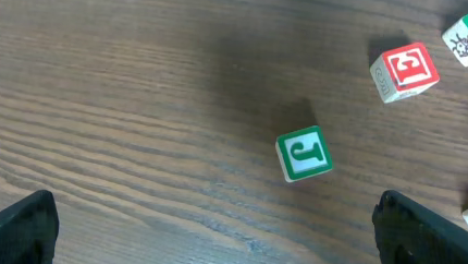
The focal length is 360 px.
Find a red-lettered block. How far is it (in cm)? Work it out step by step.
Pixel: (404, 73)
Endpoints: (395, 49), (412, 95)
Span in the image = √((412 − 395)² + (95 − 49)²) = 49 px
Real span ≈ 3.4 cm
Depth = focal length × real span ÷ span in the image = 360 × 3.4 ÷ 49 = 25.0 cm
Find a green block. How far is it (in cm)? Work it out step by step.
Pixel: (300, 145)
Endpoints: (280, 161), (326, 146)
Span in the image = √((326 − 280)² + (161 − 146)²) = 48 px
Real span ≈ 3.2 cm
Depth = focal length × real span ÷ span in the image = 360 × 3.2 ÷ 48 = 24.0 cm
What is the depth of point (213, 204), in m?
0.260
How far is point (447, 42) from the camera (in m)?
0.269
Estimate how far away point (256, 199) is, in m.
0.257
